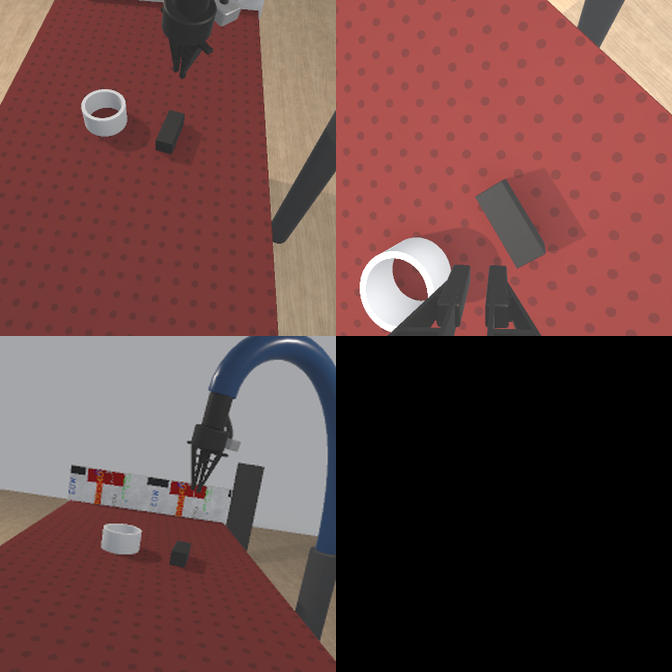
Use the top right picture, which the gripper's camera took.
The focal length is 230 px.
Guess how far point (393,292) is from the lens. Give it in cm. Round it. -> 29
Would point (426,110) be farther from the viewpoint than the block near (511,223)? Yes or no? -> yes
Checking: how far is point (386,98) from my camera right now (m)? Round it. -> 0.29
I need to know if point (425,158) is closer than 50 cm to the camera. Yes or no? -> yes
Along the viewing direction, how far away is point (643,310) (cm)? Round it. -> 25
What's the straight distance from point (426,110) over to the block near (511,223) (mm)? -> 177
